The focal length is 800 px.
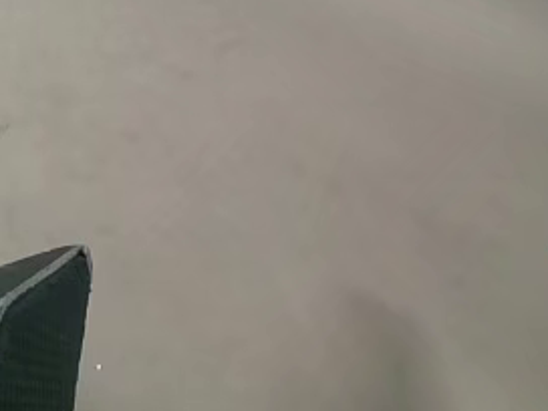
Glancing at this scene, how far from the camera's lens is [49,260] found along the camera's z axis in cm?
9.7

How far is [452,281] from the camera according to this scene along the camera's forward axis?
13.6 centimetres

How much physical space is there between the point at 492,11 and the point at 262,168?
0.081 m

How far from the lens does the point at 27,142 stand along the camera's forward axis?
0.452 ft

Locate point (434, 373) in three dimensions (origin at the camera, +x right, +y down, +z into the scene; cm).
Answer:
(2.5, 2.6, 12.5)

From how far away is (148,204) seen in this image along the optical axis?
0.441ft

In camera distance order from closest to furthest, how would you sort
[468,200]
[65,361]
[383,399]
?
[65,361] < [383,399] < [468,200]

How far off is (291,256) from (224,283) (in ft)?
0.042

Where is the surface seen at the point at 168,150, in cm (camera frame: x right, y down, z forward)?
(-1.9, -1.0, 14.3)

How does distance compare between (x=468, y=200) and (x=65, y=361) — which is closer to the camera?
(x=65, y=361)

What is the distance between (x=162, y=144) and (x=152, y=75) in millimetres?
18

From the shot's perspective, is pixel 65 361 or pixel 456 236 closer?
pixel 65 361

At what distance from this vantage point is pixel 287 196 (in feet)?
0.466

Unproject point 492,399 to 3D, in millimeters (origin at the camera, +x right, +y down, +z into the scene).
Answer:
(34, 30, 123)

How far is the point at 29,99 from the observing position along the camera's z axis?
14.4 cm

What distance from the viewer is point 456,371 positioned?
0.412 ft

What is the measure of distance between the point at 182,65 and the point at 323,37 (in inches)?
1.30

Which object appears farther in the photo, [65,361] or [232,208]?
[232,208]

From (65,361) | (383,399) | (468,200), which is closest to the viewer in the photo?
(65,361)

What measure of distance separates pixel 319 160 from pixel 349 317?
0.034 metres

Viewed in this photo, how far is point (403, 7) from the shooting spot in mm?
185

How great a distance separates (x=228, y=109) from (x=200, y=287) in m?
0.041

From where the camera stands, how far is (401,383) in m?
0.123
